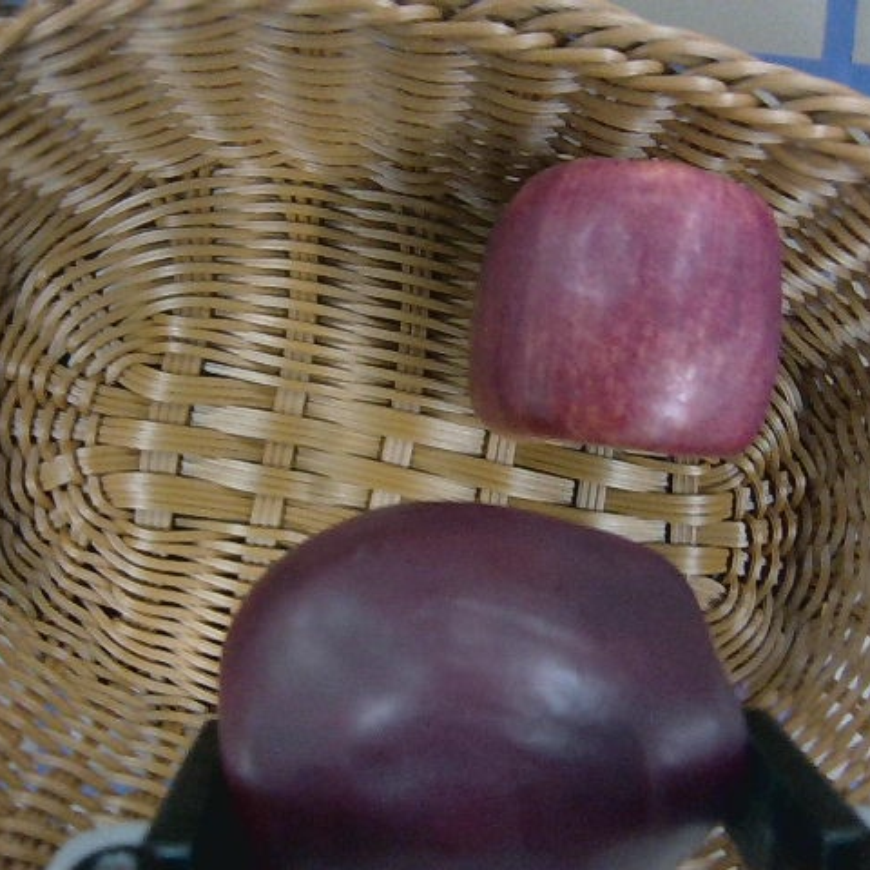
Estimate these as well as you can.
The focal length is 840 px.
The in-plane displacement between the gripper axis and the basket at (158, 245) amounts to 86 millimeters left and 102 millimeters up.
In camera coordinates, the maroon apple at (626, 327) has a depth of 182 millimeters.
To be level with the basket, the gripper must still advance 91 millimeters.
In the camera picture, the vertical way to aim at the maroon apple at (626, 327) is up.
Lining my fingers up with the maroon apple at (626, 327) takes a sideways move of 33 millimeters right.
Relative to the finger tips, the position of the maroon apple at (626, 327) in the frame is higher.
